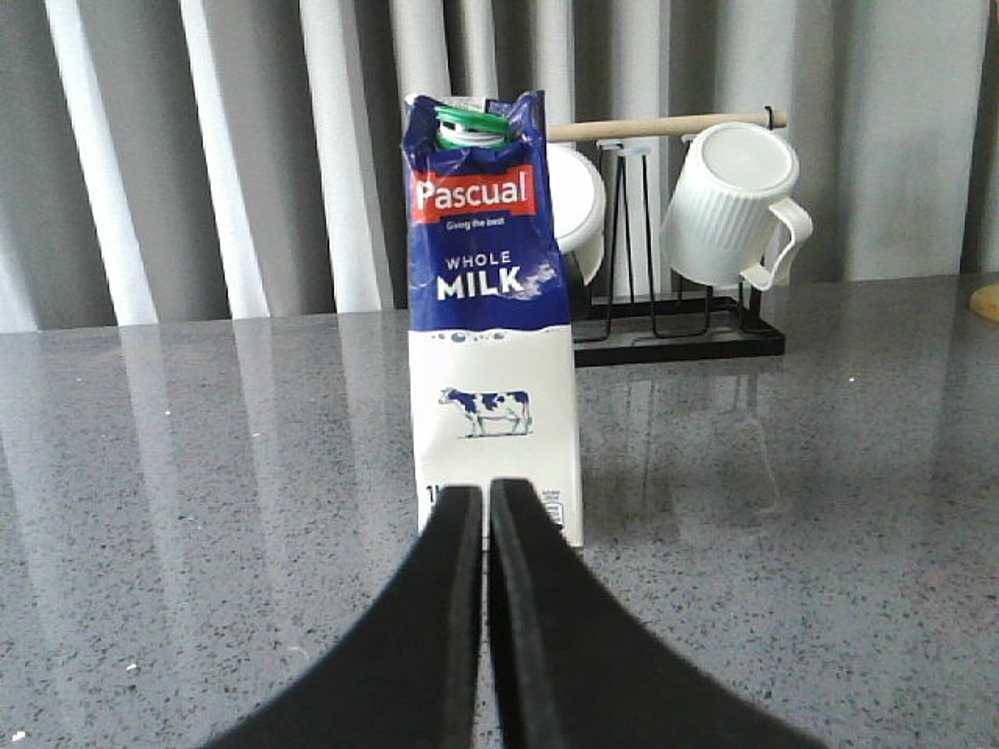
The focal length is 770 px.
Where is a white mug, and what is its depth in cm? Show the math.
Location: (729, 202)
Edges: (718, 284), (769, 131)
Size in pixels = sqrt((769 - 718)**2 + (284 - 131)**2) = 161 px
Real size ~ 11.3 cm
Depth = focal length * real size / size in pixels = 770 * 11.3 / 161 = 54.0 cm
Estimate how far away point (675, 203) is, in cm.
56.7
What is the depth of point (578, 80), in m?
0.727
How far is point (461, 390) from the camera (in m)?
0.320
